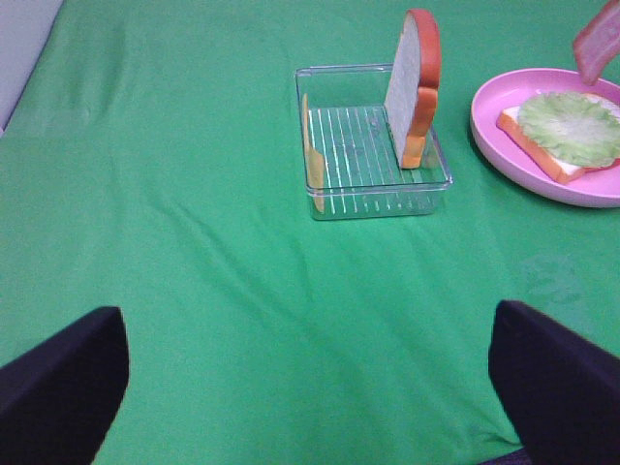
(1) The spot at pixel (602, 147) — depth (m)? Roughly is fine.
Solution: 0.49 metres
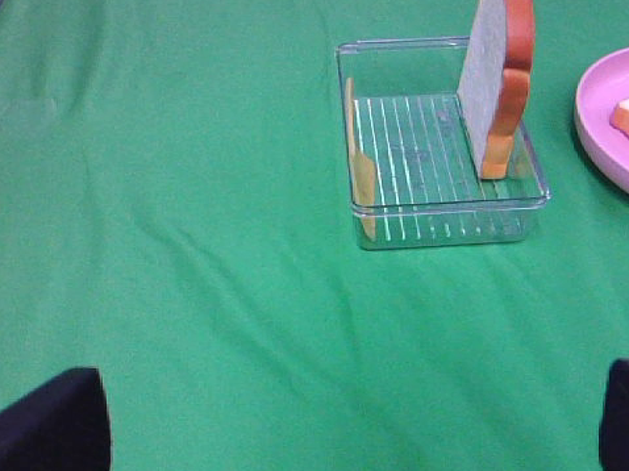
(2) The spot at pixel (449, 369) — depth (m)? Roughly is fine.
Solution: 0.40 metres
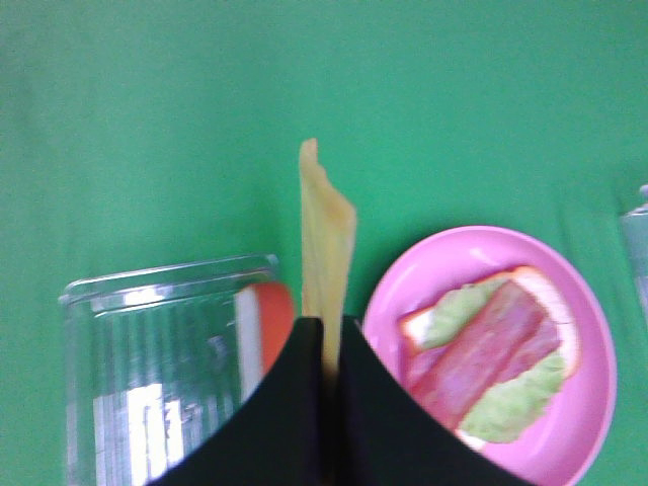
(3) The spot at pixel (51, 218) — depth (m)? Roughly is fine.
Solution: 0.37 metres
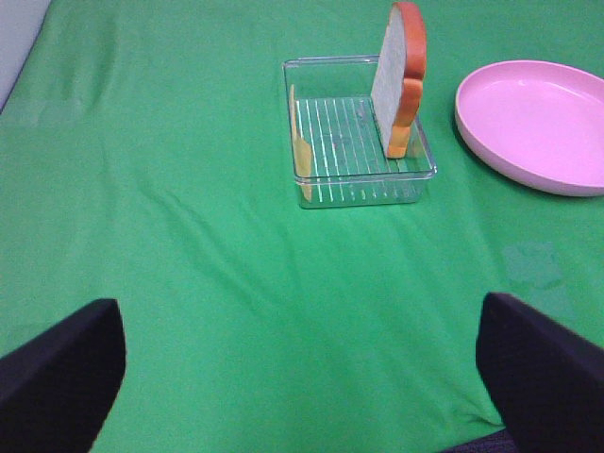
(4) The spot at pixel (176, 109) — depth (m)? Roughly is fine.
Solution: 0.55 metres
